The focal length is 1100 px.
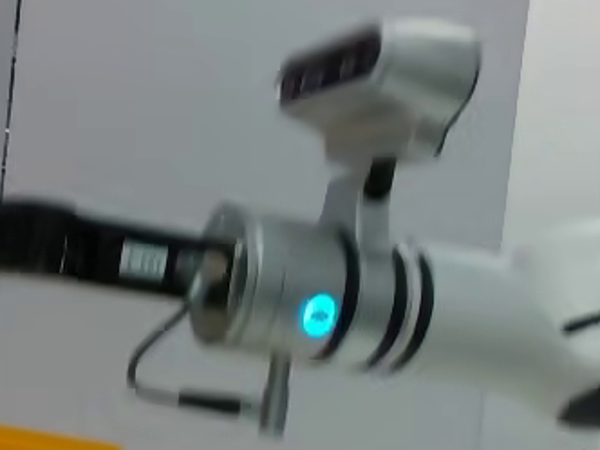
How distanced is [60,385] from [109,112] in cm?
22.6

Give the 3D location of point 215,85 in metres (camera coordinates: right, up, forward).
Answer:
(-0.066, 0.109, 0.870)

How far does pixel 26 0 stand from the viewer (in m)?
0.903

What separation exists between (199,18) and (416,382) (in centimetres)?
32.8

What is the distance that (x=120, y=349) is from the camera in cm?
87.0

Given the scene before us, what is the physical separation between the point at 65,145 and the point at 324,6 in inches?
9.14

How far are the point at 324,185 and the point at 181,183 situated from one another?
0.373 ft

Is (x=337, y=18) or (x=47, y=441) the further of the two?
(x=337, y=18)

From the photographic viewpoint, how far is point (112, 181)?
0.880 m

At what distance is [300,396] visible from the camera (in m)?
0.838

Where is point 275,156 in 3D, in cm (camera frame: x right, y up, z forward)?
(-1.9, 5.3, 85.6)

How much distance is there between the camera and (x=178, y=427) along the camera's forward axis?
2.809ft

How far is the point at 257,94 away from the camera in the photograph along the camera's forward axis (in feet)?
2.830

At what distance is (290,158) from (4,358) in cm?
28.8

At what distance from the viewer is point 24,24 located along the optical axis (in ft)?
2.960

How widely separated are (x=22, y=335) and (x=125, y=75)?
0.229 meters

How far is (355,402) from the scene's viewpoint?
0.829m

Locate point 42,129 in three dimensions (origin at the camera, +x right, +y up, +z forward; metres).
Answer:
(-0.210, 0.079, 0.895)

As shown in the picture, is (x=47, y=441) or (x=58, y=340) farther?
(x=58, y=340)

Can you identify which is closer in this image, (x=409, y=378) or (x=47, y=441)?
(x=47, y=441)

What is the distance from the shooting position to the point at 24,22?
2.960 feet
